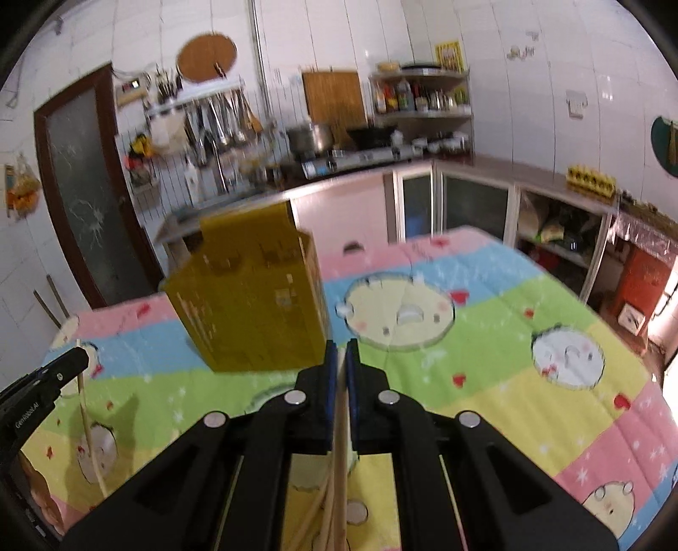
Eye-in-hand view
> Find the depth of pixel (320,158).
It's 118.8 cm away.
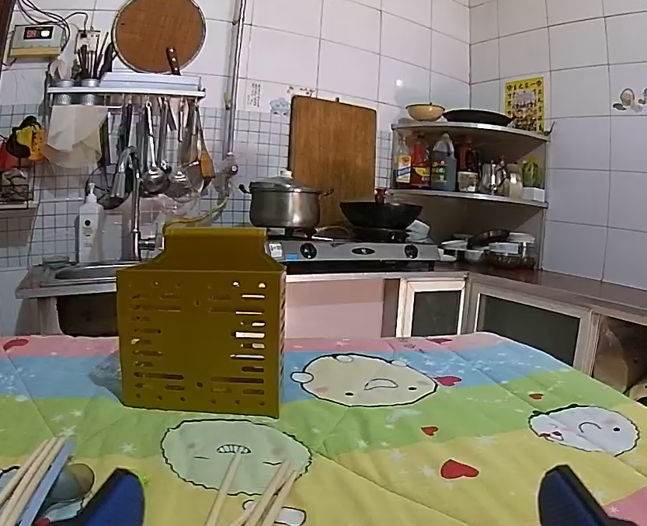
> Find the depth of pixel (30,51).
It's 138.7 cm away.
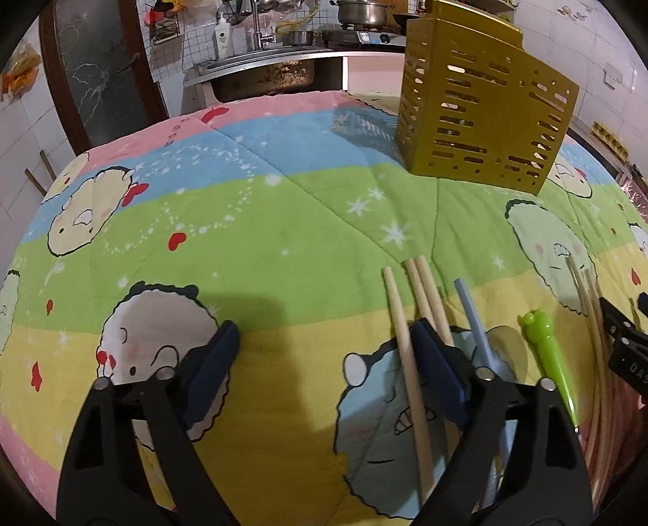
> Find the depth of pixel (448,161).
It's 17.4 cm away.
